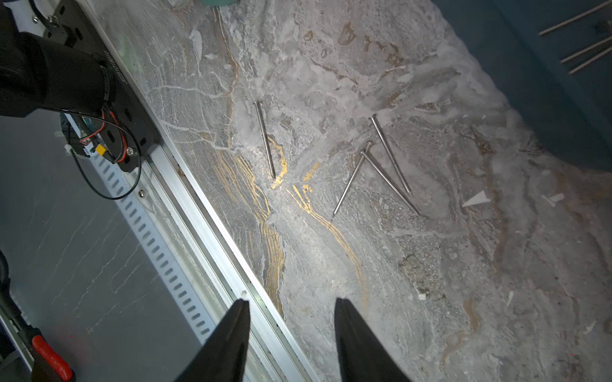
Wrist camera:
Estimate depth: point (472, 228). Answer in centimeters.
Point (472, 228) sits about 18.0 cm away.
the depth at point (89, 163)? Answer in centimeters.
I'd estimate 29.4 cm.
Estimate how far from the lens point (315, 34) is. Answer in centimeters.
It's roughly 19.1 cm from the lens.
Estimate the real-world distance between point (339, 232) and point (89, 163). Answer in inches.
Roughly 13.6 in.
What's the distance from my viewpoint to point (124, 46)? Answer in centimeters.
Maybe 24.9 cm.
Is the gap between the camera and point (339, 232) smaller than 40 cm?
yes
